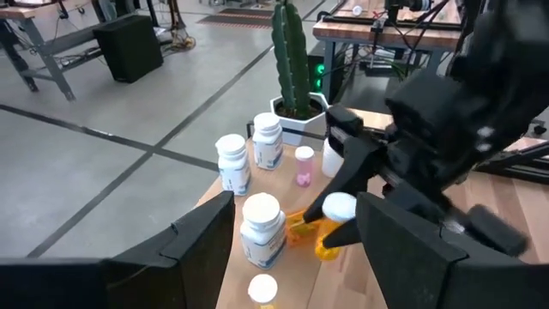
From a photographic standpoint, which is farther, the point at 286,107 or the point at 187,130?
the point at 187,130

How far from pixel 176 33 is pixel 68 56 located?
1.509 m

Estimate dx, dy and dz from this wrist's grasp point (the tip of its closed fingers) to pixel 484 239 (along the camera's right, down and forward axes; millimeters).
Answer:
(137, 39, 85)

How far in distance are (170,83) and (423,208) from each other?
3224mm

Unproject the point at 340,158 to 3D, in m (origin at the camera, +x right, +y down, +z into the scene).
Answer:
(0.095, 0.002, 0.413)

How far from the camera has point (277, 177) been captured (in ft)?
1.473

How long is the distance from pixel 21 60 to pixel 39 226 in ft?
6.951

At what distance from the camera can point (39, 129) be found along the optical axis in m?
2.400

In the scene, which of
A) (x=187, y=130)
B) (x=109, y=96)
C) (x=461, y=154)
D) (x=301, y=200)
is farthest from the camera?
(x=109, y=96)

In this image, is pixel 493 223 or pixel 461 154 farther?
pixel 461 154

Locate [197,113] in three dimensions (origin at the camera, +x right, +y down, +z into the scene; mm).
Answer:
(-721, -396, 2548)

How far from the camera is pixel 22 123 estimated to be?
8.116 ft

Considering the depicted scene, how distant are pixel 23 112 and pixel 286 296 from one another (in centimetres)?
344.4

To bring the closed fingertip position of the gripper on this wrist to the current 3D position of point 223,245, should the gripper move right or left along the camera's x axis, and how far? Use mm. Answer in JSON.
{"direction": "left", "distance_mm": 27}

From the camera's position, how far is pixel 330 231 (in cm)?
22.3

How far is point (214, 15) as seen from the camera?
517.7cm

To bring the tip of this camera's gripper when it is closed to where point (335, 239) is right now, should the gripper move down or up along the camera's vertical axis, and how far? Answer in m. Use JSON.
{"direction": "down", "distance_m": 0.046}

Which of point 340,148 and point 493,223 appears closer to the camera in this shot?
point 493,223

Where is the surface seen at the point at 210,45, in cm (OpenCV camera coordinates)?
(-93.3, -157.4, 392.8)

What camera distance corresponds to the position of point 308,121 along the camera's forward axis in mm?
586

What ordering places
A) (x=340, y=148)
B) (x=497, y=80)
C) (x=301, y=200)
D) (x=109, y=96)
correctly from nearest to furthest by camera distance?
(x=497, y=80)
(x=340, y=148)
(x=301, y=200)
(x=109, y=96)

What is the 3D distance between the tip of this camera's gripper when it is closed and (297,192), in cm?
31.5

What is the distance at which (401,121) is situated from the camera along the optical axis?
0.242 metres

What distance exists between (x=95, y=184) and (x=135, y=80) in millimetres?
1679

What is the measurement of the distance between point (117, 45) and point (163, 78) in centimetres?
53.7

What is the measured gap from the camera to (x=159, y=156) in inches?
81.80

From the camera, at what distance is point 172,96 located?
2814mm
